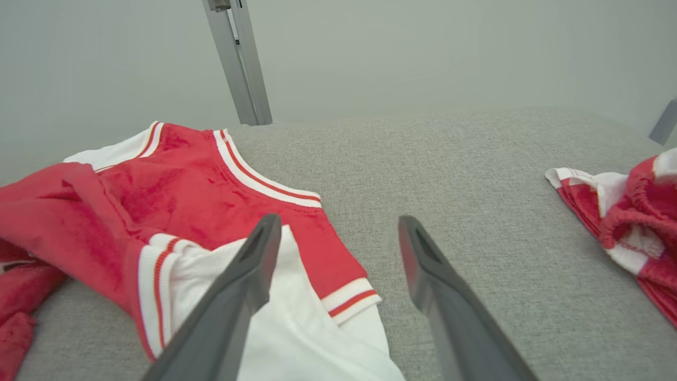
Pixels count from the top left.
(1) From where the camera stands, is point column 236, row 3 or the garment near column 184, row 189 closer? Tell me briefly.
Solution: The garment near column 184, row 189 is nearer.
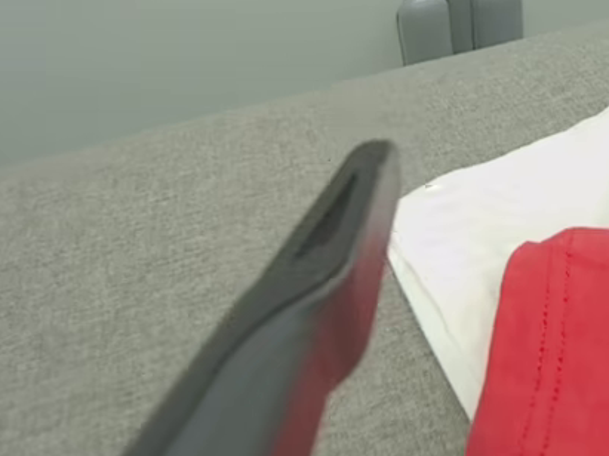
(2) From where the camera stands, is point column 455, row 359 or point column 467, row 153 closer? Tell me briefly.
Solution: Point column 455, row 359 is nearer.
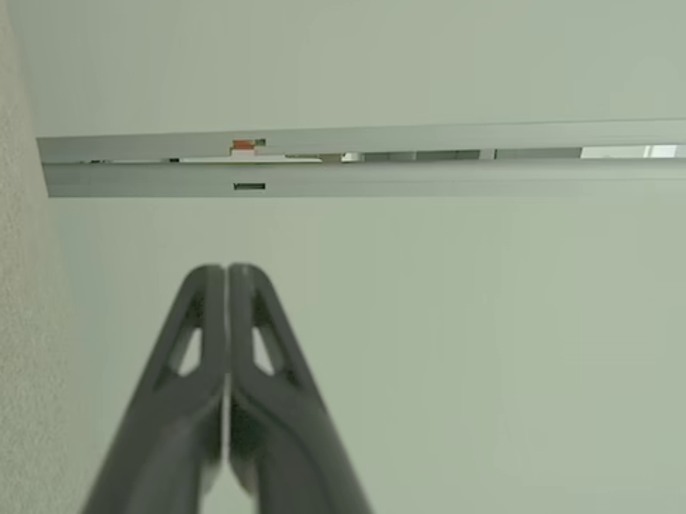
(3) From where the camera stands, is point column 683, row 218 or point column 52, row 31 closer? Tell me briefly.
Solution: Point column 52, row 31 is nearer.
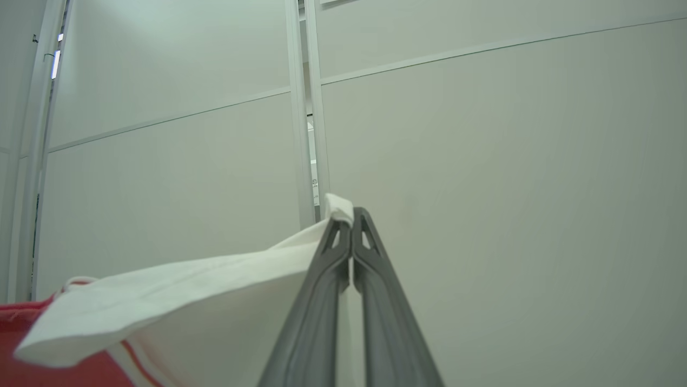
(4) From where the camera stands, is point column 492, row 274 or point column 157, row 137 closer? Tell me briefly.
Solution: Point column 492, row 274 is nearer.
